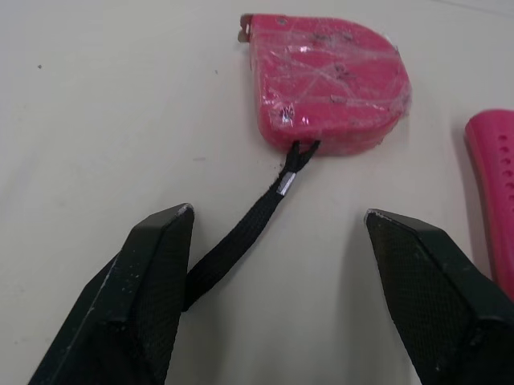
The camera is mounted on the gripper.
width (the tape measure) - 5.6 cm.
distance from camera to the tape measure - 10.8 cm.
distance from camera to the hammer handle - 10.2 cm.
